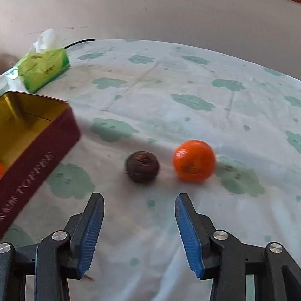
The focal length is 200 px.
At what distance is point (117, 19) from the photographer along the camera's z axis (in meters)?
0.831

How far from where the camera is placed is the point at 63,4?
34.03 inches

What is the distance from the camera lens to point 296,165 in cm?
20.4

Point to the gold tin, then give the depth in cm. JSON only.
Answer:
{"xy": [25, 136], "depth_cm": 25.4}

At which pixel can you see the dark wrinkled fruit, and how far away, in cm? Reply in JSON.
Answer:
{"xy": [142, 165], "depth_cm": 19.1}

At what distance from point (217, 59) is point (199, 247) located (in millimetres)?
453

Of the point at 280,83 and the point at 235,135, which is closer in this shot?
the point at 235,135

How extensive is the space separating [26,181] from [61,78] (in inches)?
11.22

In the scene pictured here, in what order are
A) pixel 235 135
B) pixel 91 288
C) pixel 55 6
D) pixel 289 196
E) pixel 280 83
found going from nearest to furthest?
pixel 91 288 < pixel 289 196 < pixel 235 135 < pixel 280 83 < pixel 55 6

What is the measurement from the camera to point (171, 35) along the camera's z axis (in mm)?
781

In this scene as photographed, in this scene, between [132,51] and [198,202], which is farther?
[132,51]

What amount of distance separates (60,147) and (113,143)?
2.58 inches

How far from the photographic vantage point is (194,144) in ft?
0.598

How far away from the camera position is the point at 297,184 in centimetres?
18.2

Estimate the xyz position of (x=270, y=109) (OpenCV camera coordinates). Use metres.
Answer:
(0.208, -0.070, 0.285)

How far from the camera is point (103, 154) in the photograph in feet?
0.748

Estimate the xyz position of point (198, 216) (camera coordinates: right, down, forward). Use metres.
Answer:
(0.024, 0.032, 0.089)

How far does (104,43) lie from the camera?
1.736 ft

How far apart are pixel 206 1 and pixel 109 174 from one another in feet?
2.625
